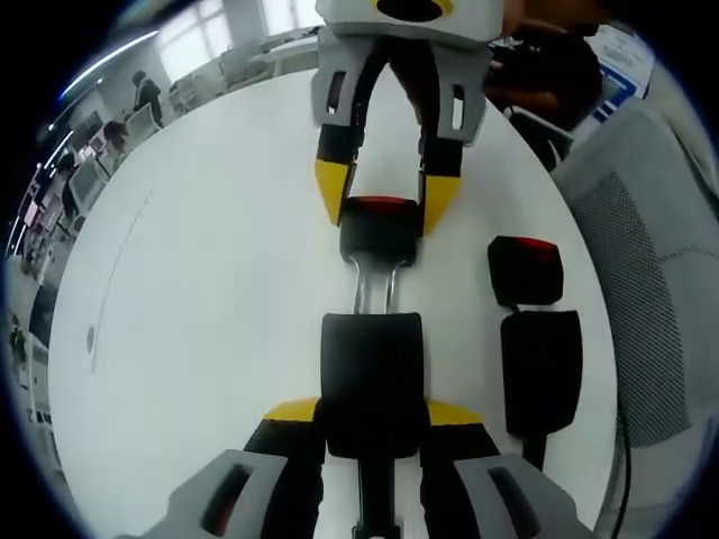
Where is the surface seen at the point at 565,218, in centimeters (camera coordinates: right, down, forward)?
(20.3, -6.9, 17.6)

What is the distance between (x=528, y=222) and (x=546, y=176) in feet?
0.34

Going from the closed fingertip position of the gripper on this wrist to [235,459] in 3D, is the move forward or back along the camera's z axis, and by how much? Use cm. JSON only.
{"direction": "back", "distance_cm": 6.7}

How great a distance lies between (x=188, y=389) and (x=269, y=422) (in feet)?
0.33

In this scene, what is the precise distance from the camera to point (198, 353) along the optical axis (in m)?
0.13

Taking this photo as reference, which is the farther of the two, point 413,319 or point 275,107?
point 275,107

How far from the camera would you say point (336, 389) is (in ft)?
0.32

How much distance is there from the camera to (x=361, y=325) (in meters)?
0.11

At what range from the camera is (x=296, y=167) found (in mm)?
203

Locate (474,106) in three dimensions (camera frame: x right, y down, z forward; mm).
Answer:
(60, -102, 97)

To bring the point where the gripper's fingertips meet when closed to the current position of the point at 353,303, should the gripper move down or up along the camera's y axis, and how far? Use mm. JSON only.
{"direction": "up", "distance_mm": 47}

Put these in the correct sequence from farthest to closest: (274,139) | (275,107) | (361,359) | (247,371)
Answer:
(275,107)
(274,139)
(247,371)
(361,359)

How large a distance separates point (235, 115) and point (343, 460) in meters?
0.51

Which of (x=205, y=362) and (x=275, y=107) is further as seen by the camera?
(x=275, y=107)

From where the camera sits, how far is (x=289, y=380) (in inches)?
4.99

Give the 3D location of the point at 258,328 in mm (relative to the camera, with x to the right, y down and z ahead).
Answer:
(-70, 28, 140)

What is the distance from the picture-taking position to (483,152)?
213mm

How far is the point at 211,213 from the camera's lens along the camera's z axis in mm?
186

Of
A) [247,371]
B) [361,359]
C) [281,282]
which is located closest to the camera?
[361,359]

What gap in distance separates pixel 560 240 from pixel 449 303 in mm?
137

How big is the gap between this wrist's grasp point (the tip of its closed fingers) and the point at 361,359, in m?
0.03

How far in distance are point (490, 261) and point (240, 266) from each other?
179 millimetres

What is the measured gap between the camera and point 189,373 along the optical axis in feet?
0.41

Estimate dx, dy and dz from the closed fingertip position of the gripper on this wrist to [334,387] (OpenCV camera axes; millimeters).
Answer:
(-19, -14, -19)

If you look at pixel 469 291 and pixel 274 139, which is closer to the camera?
pixel 469 291

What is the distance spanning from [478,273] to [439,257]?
0.03 m

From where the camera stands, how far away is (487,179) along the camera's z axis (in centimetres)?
19.3
